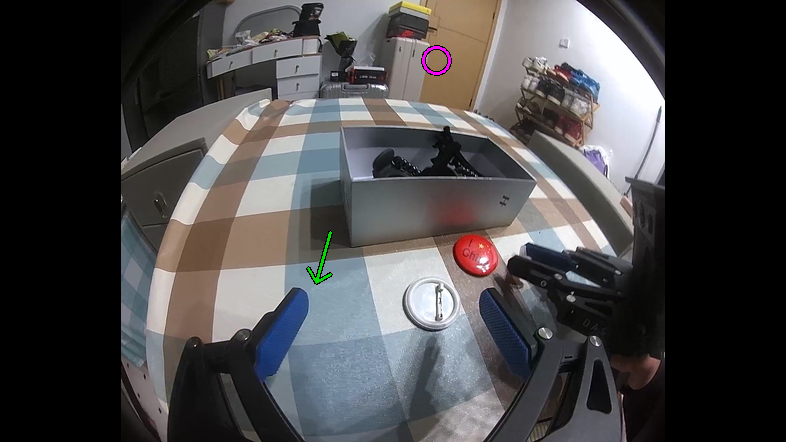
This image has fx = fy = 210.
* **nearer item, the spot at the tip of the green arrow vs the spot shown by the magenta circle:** The spot at the tip of the green arrow.
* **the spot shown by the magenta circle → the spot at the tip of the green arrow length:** 94.5 inches.
